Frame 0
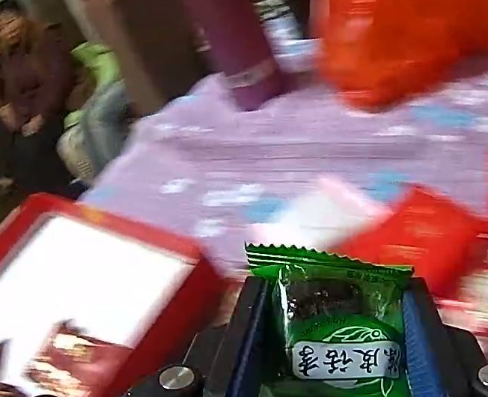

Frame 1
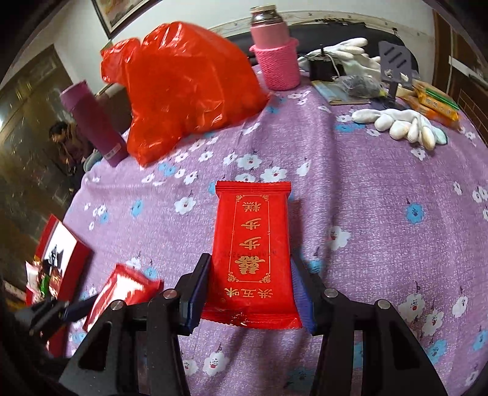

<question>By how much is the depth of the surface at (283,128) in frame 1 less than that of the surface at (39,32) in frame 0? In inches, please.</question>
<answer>74.1 inches</answer>
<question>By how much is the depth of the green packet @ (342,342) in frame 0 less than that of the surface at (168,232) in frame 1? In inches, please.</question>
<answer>3.6 inches</answer>
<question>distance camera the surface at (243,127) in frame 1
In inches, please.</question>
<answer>approximately 9.9 inches</answer>
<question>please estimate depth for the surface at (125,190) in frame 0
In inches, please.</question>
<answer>approximately 16.3 inches</answer>
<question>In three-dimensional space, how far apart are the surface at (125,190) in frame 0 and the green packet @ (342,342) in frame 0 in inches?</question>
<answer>approximately 13.5 inches</answer>
